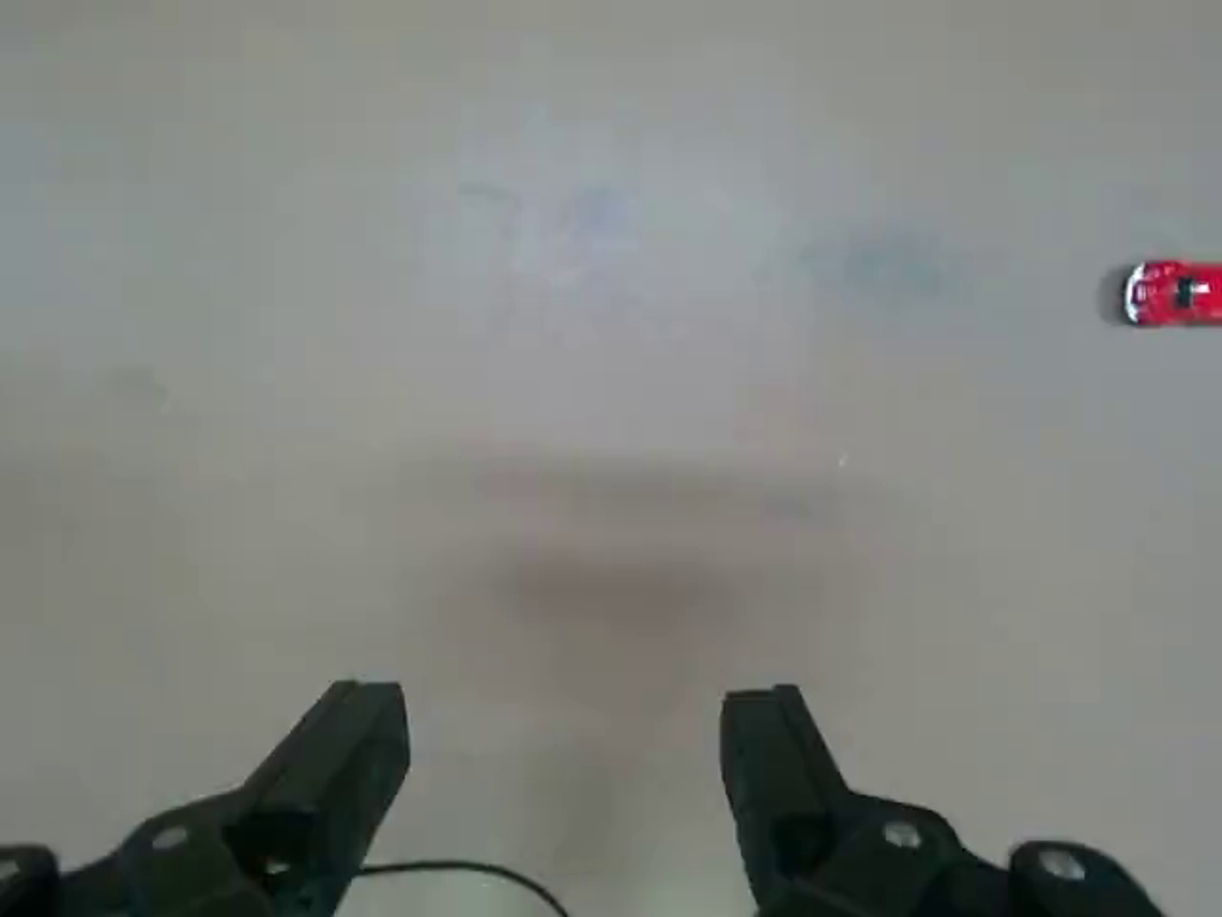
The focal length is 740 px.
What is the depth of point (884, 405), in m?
0.551
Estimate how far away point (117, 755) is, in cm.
58.9
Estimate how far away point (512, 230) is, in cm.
52.5
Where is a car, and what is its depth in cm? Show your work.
Pixel: (1177, 295)
Endpoints: (1171, 260), (1171, 325)
Span in the image = 325 − 260 = 65 px
Actual span ≈ 4.6 cm
Distance from the camera = focal length × actual span / span in the image = 740 × 4.6 / 65 = 52.4 cm
